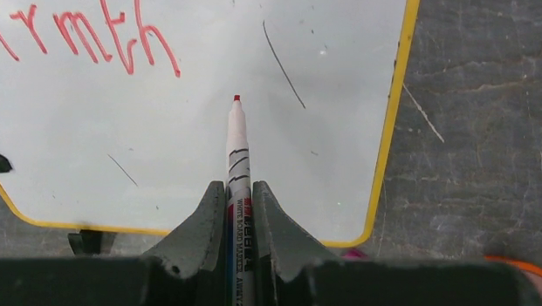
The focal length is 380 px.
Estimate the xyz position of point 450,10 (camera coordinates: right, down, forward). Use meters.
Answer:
(0.158, -0.125, 0.339)

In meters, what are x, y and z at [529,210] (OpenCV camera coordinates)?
(0.203, 0.045, 0.311)

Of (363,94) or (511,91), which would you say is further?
(511,91)

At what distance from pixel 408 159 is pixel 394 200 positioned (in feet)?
0.120

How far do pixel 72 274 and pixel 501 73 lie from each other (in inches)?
14.64

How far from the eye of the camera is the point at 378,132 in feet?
0.741

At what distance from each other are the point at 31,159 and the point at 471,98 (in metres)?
0.355

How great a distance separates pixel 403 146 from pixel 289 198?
121mm

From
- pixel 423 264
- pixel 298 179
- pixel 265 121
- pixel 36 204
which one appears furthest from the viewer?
pixel 36 204

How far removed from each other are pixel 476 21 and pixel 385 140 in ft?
0.614

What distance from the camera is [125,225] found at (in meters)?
0.307

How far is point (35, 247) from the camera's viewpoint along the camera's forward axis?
33.8 centimetres

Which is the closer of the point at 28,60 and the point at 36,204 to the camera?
the point at 28,60

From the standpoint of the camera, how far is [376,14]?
7.15 inches

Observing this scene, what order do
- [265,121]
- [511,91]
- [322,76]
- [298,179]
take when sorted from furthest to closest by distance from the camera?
[511,91] → [298,179] → [265,121] → [322,76]

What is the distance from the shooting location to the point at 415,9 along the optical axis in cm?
17.9

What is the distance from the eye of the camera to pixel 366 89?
0.683ft

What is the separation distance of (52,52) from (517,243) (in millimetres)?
359

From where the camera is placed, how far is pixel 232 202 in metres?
0.116

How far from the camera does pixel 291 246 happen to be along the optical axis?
0.275 ft

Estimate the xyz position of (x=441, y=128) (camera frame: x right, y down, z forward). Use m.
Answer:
(0.142, -0.021, 0.325)

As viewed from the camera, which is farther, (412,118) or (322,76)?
(412,118)

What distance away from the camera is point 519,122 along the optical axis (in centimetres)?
32.1
